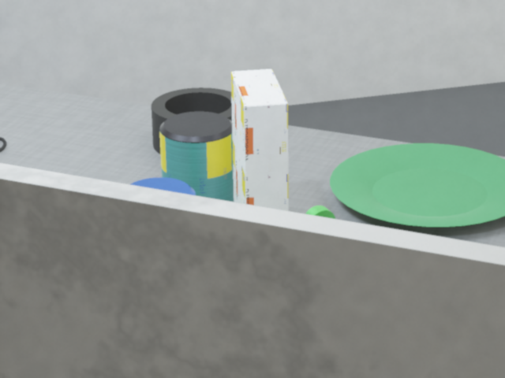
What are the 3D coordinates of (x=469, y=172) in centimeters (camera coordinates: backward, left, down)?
(-157.9, -23.4, -1.7)

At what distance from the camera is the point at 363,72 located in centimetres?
405.2

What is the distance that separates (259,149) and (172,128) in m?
0.146

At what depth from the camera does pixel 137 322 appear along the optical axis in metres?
0.891

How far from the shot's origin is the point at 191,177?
4.675ft

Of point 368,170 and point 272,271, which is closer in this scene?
point 272,271

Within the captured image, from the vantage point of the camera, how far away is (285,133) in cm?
131.0

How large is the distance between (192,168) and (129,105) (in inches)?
15.30

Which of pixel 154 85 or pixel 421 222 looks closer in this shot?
pixel 421 222

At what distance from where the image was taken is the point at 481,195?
1530 millimetres

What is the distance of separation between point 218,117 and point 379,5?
2593 mm

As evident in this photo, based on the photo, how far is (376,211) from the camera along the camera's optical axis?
4.855ft

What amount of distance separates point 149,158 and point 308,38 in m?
2.375

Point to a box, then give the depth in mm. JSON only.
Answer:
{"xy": [259, 139], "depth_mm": 1309}

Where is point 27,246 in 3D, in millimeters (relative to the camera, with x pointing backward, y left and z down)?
(-901, 139, 36)

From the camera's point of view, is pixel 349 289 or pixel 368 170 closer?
pixel 349 289

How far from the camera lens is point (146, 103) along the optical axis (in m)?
3.926

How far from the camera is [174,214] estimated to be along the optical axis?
84.8 centimetres
